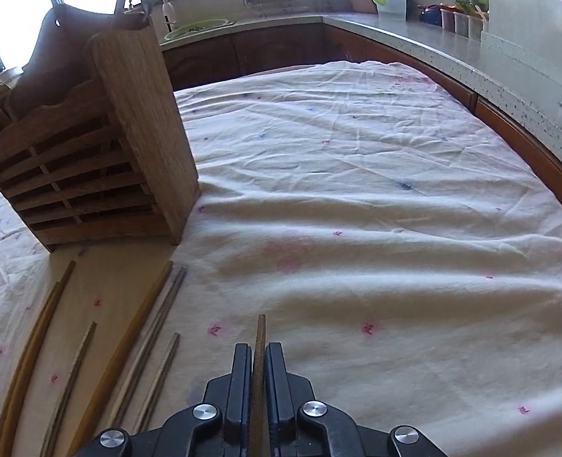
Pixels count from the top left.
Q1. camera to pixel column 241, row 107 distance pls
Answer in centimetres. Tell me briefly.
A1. About 34.5 cm.

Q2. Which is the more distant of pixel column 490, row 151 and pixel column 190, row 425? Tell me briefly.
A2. Pixel column 490, row 151, I'd say.

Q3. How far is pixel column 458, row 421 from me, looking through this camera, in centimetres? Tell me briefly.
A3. Its depth is about 9.0 cm.

